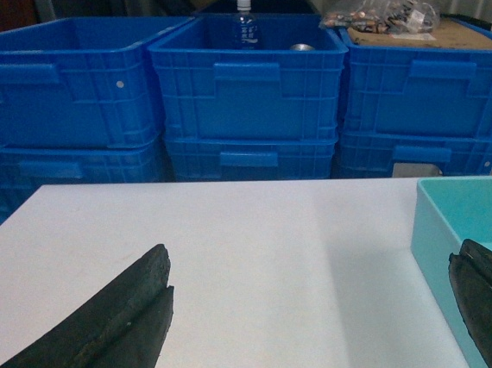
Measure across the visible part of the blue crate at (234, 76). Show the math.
True span ≈ 29.1 cm
Edge pixels: (158, 76), (339, 78)
Apparent span = √((339 - 158)² + (78 - 76)²) = 181 px
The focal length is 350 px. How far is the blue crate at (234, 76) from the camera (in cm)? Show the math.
Depth = focal length × true span / apparent span = 350 × 29.1 / 181 = 56.3 cm
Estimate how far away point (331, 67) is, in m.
0.556
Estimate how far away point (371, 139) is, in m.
0.653
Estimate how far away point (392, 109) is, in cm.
62.9
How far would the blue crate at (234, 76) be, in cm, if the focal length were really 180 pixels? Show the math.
Depth = focal length × true span / apparent span = 180 × 29.1 / 181 = 28.9 cm
